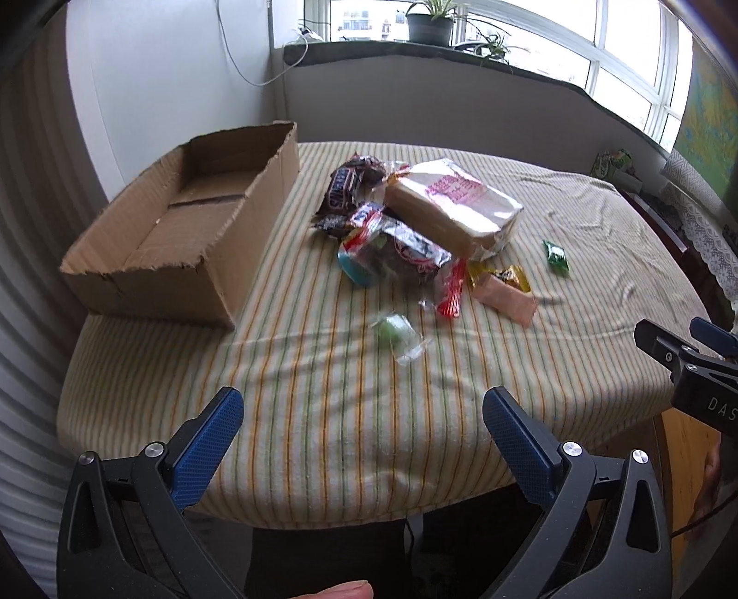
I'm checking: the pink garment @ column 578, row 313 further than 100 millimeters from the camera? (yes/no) Not found
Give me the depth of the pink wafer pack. 180 millimeters
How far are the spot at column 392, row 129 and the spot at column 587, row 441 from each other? 827 millimeters
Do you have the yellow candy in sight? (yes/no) Yes
